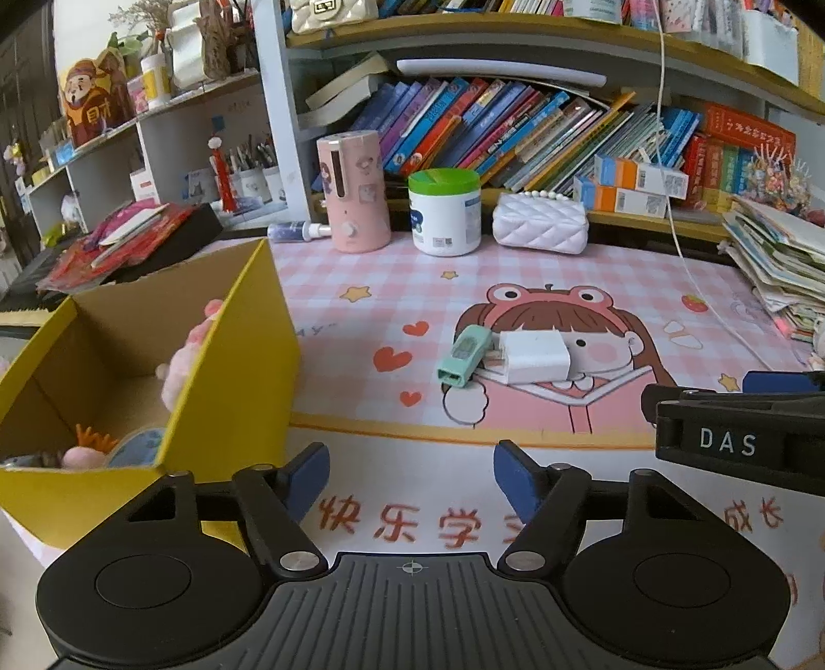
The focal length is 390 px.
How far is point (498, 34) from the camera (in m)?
0.432
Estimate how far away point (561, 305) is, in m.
0.382
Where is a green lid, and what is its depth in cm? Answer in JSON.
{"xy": [439, 180], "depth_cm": 43.8}
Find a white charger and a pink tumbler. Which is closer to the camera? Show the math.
White charger: at (534, 356), depth ≈ 28.8 cm
Pink tumbler: at (350, 156), depth ≈ 43.1 cm
Compare the depths: 28.8 < 43.1
Answer: white charger
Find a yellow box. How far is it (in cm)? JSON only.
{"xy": [87, 368], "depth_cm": 28.9}
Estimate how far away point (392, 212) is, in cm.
60.9
